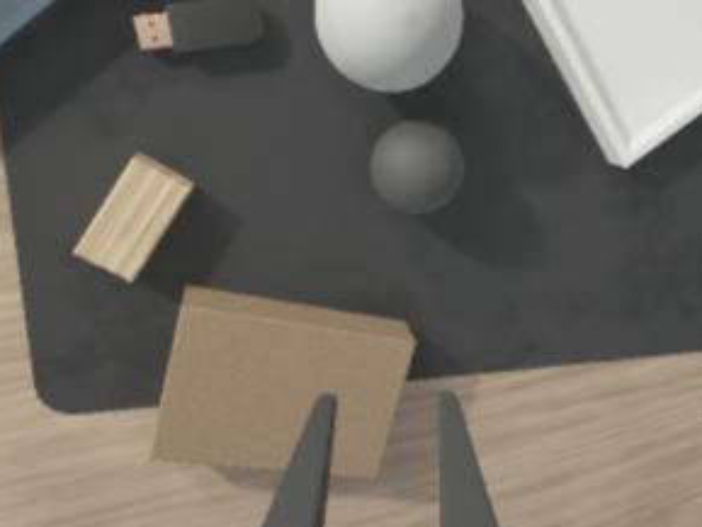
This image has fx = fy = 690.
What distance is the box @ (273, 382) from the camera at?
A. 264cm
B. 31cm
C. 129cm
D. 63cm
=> B
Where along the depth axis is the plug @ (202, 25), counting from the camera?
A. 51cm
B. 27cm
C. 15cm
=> B
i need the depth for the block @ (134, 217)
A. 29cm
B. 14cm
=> A
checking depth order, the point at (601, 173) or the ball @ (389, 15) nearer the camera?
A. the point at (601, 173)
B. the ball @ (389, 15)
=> B
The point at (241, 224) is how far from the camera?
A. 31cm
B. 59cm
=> A
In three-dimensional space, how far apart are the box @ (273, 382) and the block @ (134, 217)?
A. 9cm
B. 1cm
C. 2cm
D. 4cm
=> A
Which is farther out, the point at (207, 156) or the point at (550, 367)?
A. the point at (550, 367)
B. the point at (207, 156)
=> A
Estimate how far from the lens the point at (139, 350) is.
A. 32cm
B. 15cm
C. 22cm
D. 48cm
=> A
